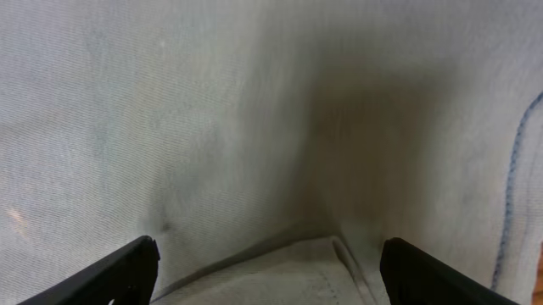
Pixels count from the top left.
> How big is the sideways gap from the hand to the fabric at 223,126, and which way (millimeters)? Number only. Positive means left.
17
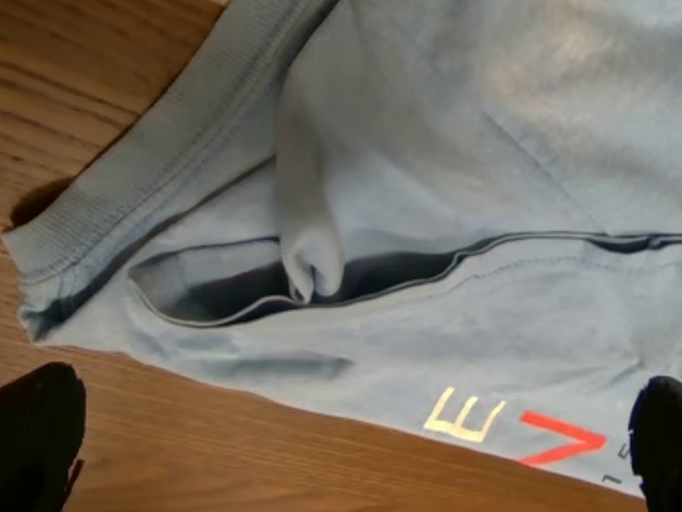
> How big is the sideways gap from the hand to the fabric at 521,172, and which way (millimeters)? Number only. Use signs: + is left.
-52
